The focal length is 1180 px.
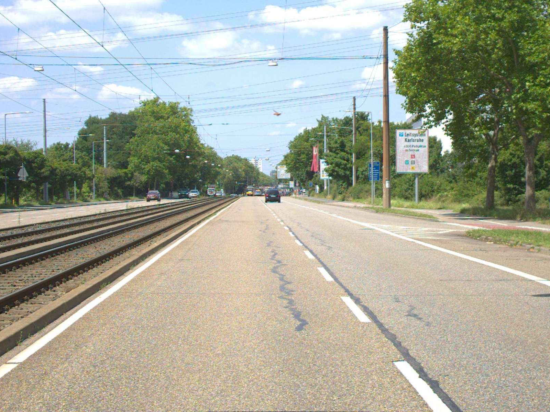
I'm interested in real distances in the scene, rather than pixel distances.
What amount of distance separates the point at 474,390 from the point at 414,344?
2502 millimetres

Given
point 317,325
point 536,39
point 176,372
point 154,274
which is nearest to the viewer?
point 176,372

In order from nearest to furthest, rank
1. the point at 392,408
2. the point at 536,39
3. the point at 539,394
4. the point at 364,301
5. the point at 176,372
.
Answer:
1. the point at 392,408
2. the point at 539,394
3. the point at 176,372
4. the point at 364,301
5. the point at 536,39

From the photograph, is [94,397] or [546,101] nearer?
[94,397]

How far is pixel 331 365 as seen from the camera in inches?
404

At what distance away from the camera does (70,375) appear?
9.37 meters

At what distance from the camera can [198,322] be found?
43.0 feet

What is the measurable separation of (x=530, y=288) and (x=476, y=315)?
429 centimetres

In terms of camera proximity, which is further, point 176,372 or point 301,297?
point 301,297

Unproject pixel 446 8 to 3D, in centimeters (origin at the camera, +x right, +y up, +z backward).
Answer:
(744, 856, -5122)

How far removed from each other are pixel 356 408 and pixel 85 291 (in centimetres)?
988

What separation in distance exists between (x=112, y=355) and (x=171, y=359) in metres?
0.61

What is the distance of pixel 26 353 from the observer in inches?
417

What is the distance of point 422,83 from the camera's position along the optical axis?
5348 cm

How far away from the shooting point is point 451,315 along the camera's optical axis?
1434 cm

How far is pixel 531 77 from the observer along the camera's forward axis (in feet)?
160

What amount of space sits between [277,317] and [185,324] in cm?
133

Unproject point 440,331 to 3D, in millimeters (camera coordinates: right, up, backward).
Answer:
(1783, -1347, -12683)

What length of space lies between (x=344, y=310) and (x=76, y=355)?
4.96 m

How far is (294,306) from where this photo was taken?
15.2m

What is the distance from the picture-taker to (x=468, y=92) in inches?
2580

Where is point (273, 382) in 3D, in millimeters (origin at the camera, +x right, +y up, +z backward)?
(-9, -1371, -9182)

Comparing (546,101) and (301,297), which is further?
(546,101)
